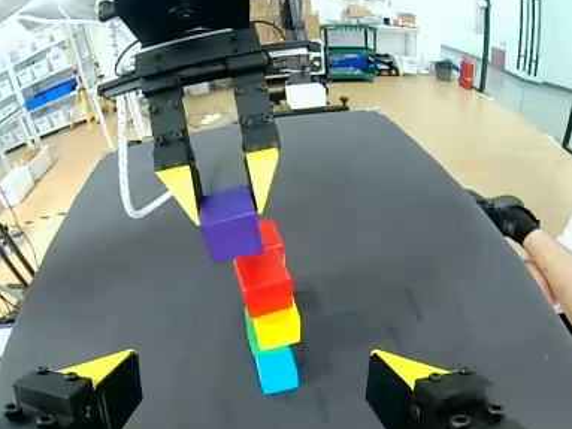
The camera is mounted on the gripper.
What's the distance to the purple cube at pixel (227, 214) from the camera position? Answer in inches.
6.7

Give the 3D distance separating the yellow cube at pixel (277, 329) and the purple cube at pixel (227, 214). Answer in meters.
0.084

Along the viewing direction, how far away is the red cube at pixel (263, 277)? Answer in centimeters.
19.2

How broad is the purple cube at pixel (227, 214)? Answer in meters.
0.031

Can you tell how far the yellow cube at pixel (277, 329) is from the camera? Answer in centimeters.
20.3

